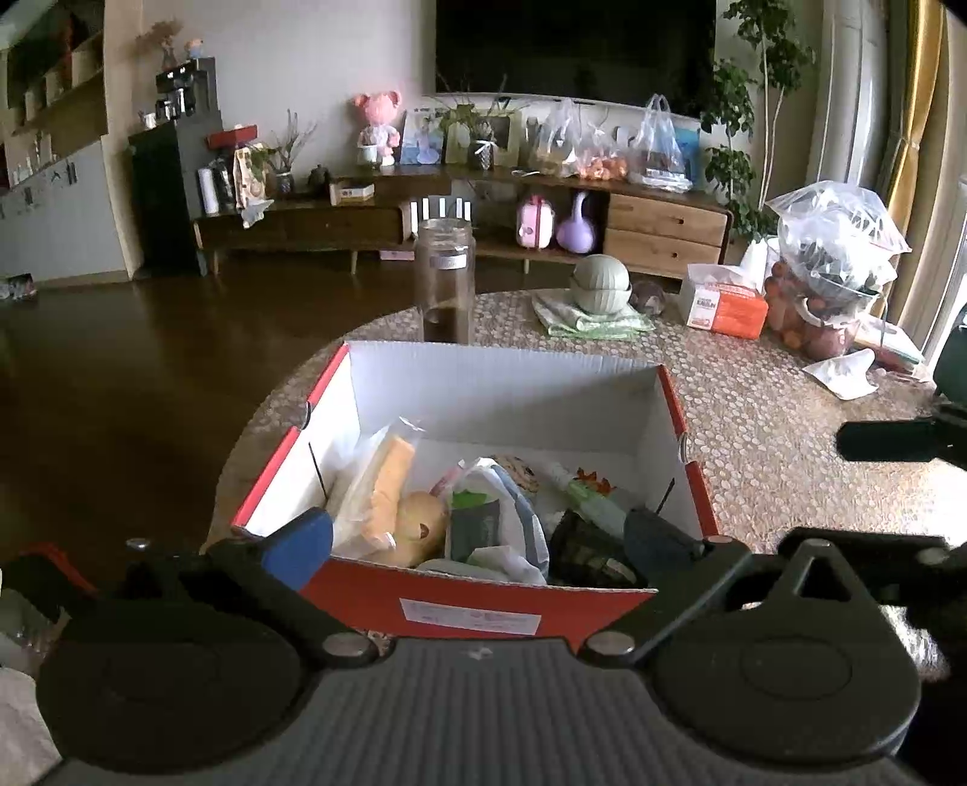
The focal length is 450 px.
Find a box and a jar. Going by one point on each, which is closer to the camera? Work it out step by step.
Box: pixel (472, 605), depth ≈ 23.1 cm
Jar: pixel (446, 279), depth ≈ 45.9 cm
Comparison: 23.1 < 45.9
Answer: box
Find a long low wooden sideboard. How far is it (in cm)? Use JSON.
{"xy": [307, 224], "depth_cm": 188.3}
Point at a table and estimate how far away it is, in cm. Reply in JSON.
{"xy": [774, 424], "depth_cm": 47.6}
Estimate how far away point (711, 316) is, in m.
0.632
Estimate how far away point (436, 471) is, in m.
0.414
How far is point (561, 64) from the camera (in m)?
1.487
